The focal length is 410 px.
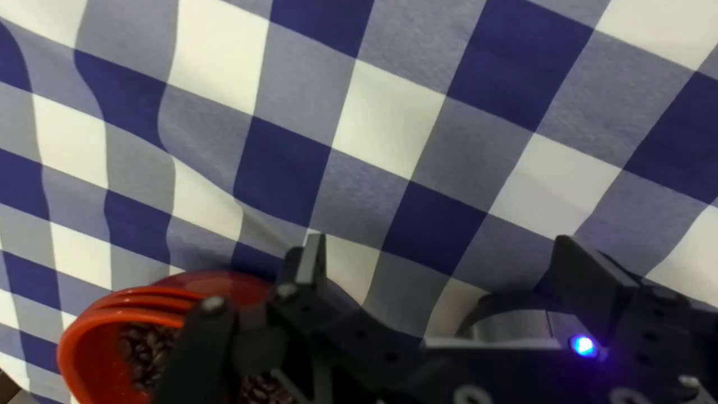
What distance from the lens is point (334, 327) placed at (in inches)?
3.69

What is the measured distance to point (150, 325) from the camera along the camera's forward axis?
24.8 centimetres

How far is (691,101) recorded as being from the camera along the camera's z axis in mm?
159

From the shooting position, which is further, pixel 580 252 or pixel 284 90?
pixel 284 90

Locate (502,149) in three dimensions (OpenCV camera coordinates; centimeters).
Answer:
(6.4, -2.4, 18.3)

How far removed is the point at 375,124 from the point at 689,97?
0.123 m

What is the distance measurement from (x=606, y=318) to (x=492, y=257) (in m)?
0.084

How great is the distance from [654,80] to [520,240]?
0.285 feet

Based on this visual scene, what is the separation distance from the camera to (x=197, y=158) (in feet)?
0.681

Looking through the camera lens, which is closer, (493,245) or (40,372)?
(493,245)

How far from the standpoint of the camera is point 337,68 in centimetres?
17.9

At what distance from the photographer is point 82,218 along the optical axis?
256 millimetres

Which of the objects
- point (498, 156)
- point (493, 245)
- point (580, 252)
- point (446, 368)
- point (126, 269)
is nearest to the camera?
point (446, 368)

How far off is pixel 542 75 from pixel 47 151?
26.2cm

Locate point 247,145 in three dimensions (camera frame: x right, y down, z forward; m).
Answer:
(-0.055, -0.029, 0.201)

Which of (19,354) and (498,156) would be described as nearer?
(498,156)

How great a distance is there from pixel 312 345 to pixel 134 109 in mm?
171

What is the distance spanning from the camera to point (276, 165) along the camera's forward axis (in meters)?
0.204

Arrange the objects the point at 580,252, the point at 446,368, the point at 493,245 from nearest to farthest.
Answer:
the point at 446,368, the point at 580,252, the point at 493,245

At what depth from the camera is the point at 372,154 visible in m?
0.196

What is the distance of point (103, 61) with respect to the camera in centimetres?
19.8

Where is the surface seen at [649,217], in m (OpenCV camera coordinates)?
(0.130, 0.006, 0.185)

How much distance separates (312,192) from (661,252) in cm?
16.8
